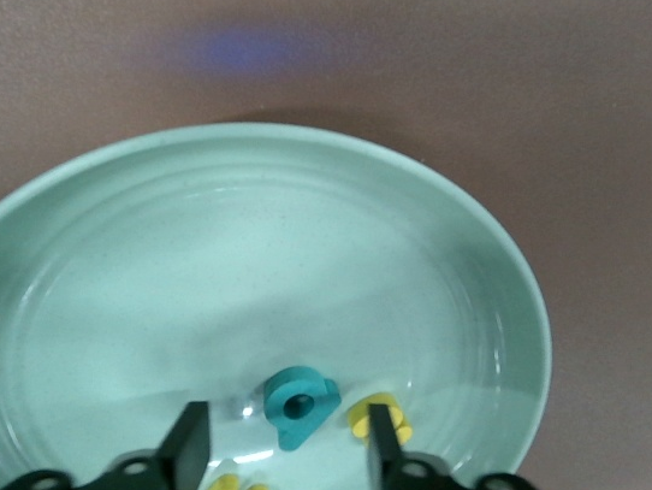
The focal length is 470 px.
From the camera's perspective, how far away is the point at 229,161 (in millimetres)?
127

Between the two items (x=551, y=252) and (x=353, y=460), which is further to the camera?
(x=353, y=460)

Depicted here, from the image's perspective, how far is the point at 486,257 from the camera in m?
0.143

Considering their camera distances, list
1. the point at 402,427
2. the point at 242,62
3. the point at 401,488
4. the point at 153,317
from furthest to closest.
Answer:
1. the point at 402,427
2. the point at 153,317
3. the point at 242,62
4. the point at 401,488

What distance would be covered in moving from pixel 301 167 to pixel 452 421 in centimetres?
11.9

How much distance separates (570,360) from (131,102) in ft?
0.612

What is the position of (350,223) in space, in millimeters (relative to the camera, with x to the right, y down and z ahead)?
(8, -7, 145)

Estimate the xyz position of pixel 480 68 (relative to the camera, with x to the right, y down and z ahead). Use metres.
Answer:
(0.045, -0.052, 0.138)

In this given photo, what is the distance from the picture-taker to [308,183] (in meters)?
0.136

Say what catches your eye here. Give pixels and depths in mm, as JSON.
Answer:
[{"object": "green plate", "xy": [235, 245], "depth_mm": 143}]

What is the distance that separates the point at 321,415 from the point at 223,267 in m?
0.068

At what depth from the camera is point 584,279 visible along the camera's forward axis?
17.4 centimetres

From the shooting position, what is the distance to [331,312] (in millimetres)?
159

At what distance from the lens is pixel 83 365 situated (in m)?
0.152

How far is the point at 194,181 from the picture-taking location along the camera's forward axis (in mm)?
130

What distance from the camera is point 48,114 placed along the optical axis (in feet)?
0.407

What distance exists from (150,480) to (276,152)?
87 millimetres

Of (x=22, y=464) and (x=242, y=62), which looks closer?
(x=242, y=62)
